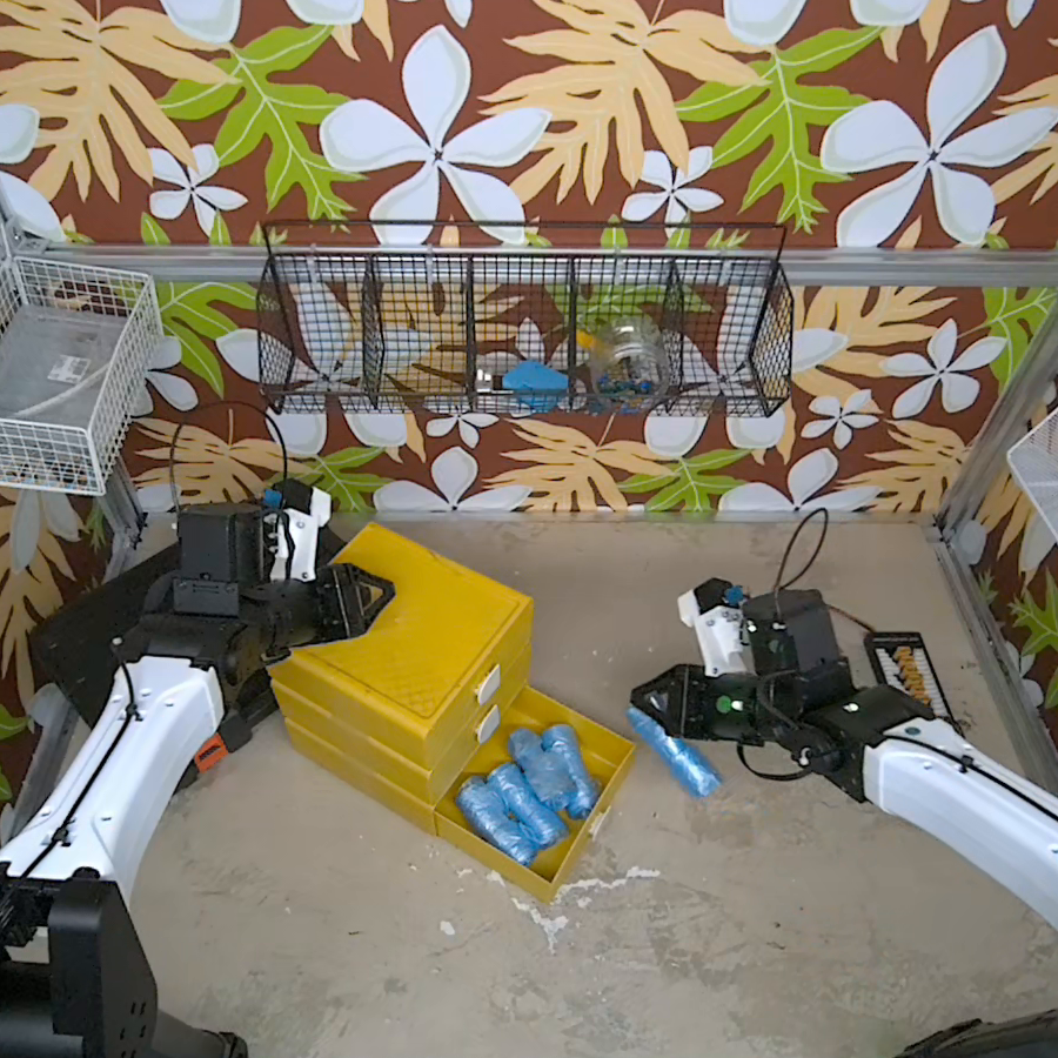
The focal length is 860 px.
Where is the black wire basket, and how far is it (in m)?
(421, 315), 0.982 m
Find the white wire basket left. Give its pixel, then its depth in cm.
(24, 367), 87.1 cm
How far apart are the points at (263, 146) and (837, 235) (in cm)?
61.5
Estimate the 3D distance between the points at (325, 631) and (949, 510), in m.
0.961
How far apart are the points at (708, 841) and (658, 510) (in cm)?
51.9
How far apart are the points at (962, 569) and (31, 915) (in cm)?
123.2
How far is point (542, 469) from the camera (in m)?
1.214
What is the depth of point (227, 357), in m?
1.065
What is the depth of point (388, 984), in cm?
83.9
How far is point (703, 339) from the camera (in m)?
1.015
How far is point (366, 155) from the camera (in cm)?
87.5
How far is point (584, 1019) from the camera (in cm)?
81.9
